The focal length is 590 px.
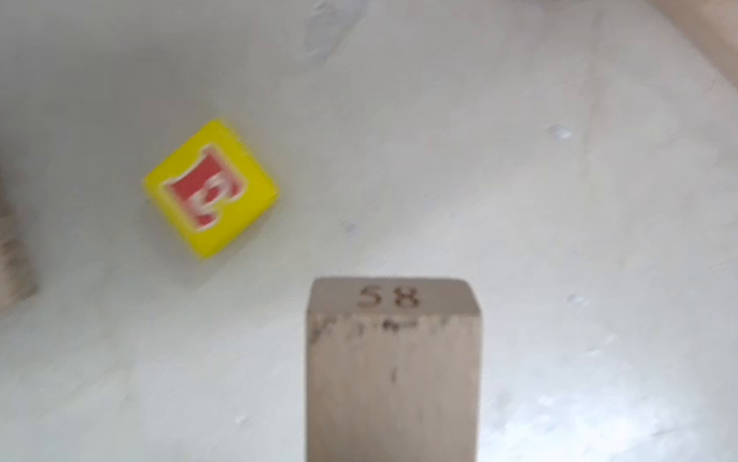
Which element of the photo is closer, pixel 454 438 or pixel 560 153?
pixel 454 438

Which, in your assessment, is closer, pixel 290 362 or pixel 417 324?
pixel 417 324

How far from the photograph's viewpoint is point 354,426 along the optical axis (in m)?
0.085

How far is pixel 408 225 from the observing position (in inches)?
7.81

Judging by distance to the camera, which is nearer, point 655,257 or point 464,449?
point 464,449

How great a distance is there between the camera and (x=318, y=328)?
82mm

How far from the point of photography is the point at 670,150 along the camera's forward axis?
20.2cm

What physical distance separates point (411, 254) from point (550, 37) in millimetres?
85

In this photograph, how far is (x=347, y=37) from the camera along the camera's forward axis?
19.4 centimetres

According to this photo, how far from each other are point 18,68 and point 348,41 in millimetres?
106

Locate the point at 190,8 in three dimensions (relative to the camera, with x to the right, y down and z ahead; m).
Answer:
(-0.059, -0.069, 0.191)

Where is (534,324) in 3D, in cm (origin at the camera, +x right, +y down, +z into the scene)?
(5.6, 2.9, 20.3)

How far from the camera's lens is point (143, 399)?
19.8 cm

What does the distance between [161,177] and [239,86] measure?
0.130ft

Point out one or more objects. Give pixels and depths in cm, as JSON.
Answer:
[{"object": "held block", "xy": [392, 408], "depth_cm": 8.4}]

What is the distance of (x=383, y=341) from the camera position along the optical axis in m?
0.082

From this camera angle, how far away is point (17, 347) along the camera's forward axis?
0.639ft

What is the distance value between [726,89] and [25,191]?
239 millimetres
